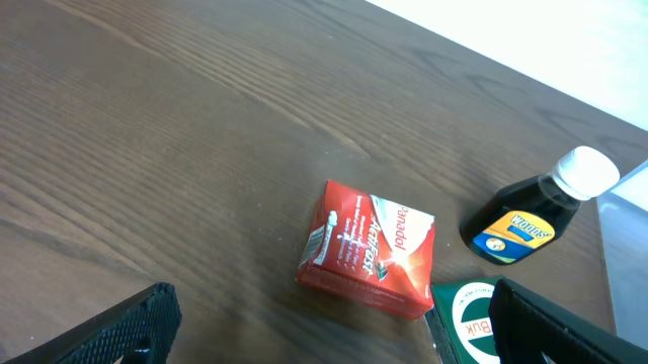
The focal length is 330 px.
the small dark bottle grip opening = 0.046 metres.
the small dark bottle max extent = 0.113 metres.
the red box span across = 0.084 metres.
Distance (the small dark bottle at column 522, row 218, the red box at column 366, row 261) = 0.121 metres.
